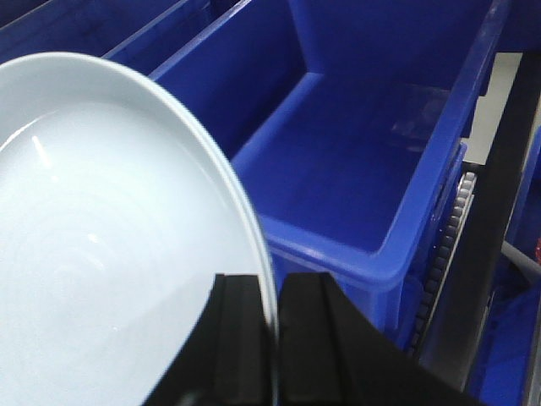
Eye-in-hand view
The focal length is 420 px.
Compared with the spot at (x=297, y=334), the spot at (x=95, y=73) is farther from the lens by 2 inches.
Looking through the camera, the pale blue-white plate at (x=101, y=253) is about 6 inches away.
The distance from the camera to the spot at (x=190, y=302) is 6 inches.
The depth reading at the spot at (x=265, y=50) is 26 inches.
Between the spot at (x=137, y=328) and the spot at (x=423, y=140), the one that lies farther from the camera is the spot at (x=423, y=140).
